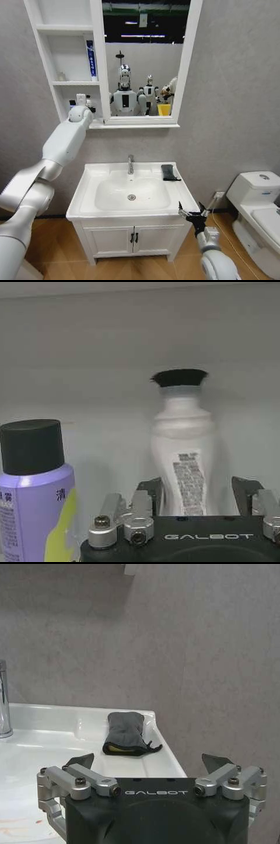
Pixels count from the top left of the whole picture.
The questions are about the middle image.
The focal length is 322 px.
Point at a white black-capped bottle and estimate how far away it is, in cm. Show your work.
Location: (181, 447)
Endpoints: (151, 443), (214, 441)
Apparent size = sqrt((214 - 151)**2 + (443 - 441)**2) = 63 px
True size ~ 3.7 cm
Depth = focal length * true size / apparent size = 322 * 3.7 / 63 = 18.9 cm
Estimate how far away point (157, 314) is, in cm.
22.6
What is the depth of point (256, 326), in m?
0.221
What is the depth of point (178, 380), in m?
0.183
